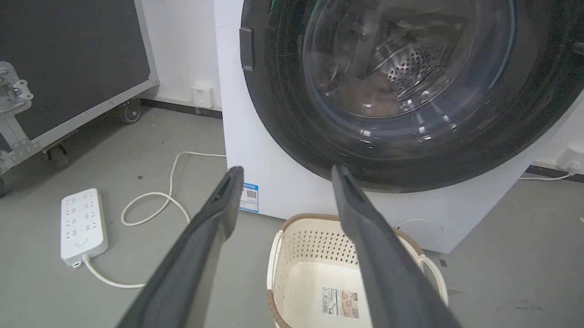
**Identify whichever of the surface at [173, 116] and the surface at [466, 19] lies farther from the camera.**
the surface at [173, 116]

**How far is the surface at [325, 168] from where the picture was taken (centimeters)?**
45.1 cm

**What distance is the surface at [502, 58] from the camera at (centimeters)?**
32.2 cm

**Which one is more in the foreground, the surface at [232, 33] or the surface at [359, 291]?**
the surface at [232, 33]

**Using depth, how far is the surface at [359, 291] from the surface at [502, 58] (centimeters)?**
53.0 cm

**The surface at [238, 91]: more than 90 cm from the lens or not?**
nope

